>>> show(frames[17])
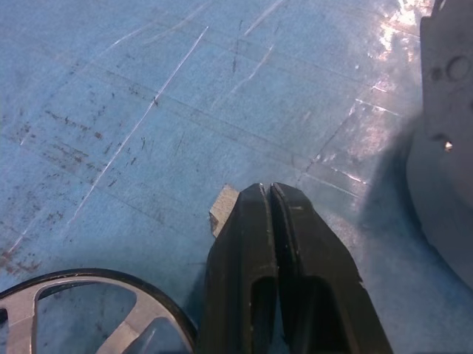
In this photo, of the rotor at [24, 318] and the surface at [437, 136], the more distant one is the rotor at [24, 318].
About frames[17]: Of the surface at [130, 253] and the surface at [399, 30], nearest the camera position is the surface at [130, 253].
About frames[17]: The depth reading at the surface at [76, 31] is 139 millimeters.
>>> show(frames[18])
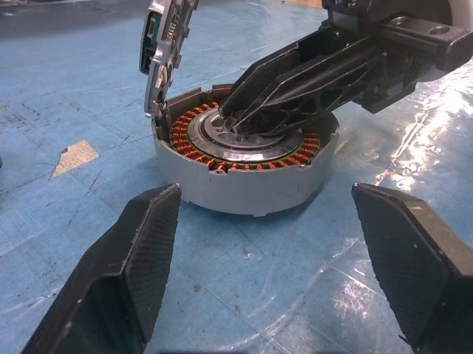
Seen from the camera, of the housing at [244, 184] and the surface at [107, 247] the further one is the housing at [244, 184].
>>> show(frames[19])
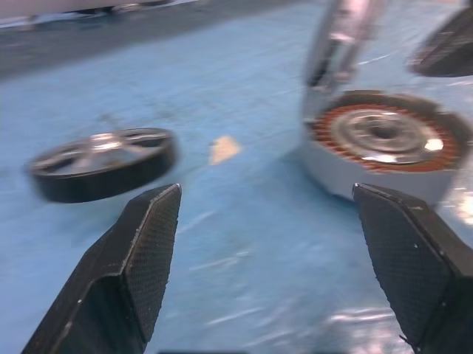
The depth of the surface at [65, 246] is 151 millimeters.
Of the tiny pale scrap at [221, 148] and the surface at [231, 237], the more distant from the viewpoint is the tiny pale scrap at [221, 148].
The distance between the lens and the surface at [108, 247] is 65 millimeters.
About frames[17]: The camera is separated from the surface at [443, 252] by 89 millimeters.
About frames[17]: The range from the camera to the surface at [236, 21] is 136 millimeters.
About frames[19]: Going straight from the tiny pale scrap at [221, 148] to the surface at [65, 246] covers 115 millimeters.
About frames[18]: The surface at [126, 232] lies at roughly 69 millimeters from the camera.
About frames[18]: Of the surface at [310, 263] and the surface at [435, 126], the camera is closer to the surface at [310, 263].
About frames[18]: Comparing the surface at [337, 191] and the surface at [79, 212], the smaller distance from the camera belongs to the surface at [79, 212].
